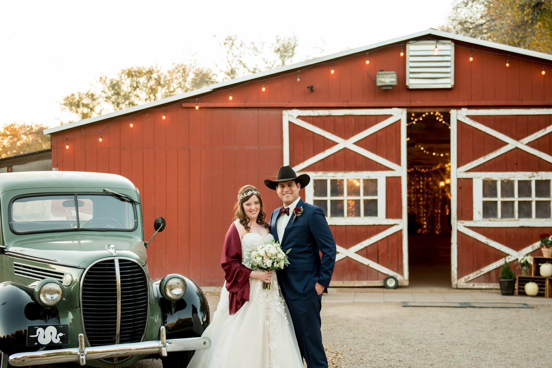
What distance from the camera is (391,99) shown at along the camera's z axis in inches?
415

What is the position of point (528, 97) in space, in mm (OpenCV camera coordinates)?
(4618, -1584, 10242)

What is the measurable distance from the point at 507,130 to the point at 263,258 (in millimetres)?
7626

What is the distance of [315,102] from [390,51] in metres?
1.68

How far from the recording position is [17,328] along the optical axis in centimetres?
434

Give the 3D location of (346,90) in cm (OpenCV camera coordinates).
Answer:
(133, -176, 1065)

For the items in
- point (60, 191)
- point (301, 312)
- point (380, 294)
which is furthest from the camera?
point (380, 294)

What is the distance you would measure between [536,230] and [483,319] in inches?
123

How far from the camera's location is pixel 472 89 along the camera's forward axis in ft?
34.1

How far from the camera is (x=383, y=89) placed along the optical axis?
34.6 feet

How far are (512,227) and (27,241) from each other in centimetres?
825

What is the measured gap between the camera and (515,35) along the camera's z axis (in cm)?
2031

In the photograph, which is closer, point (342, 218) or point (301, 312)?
point (301, 312)

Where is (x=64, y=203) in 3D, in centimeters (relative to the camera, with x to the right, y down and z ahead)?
(-209, 19, 568)

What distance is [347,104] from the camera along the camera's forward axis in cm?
1061

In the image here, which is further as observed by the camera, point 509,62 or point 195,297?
point 509,62

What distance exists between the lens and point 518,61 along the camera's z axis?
33.6 ft

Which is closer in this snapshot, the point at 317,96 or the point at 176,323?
the point at 176,323

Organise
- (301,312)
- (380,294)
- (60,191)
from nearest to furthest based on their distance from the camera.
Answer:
(301,312) < (60,191) < (380,294)

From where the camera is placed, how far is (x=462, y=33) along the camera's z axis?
2555 cm

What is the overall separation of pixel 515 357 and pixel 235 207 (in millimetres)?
3414

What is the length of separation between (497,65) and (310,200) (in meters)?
4.24

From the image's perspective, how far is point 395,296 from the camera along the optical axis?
31.8 ft
